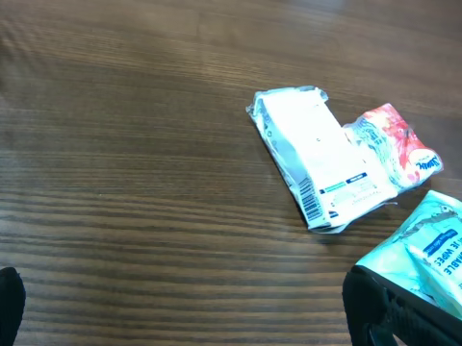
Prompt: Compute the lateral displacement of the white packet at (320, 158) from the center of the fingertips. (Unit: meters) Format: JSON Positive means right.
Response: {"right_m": 0.10}

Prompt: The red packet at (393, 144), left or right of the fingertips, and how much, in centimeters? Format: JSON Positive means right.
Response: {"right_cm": 17}

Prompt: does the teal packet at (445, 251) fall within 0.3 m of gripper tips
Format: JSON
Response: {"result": true}

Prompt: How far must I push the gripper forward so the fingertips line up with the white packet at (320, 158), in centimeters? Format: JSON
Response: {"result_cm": 15}

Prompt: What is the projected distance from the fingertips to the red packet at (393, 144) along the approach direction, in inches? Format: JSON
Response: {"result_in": 7}

